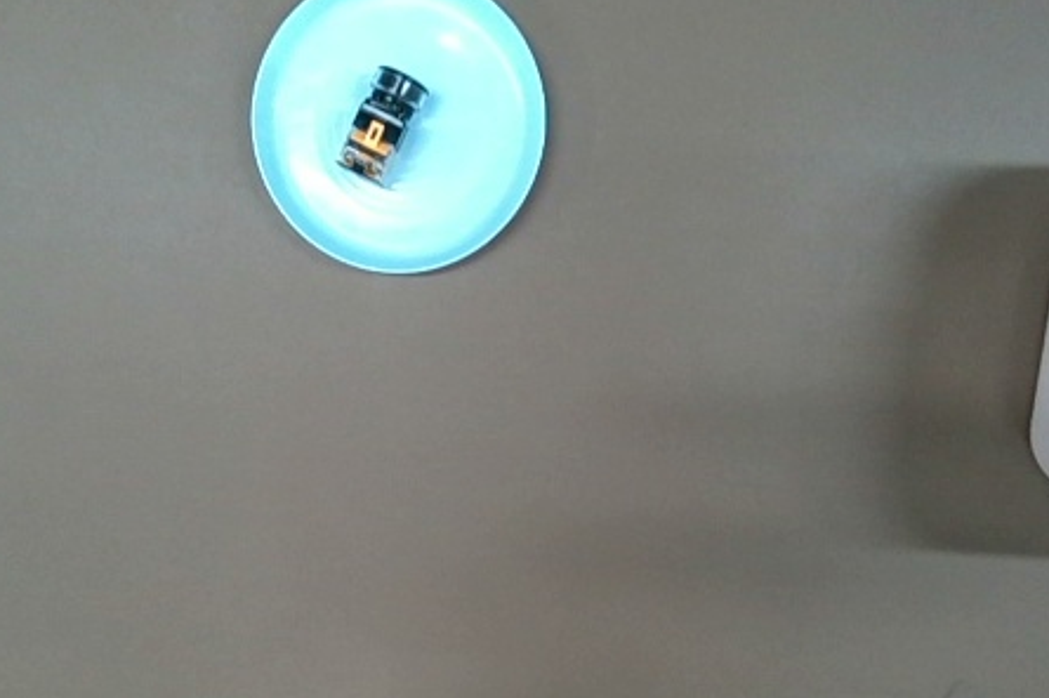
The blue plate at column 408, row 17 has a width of 18.6 cm.
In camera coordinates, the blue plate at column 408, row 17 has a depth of 57.3 cm.
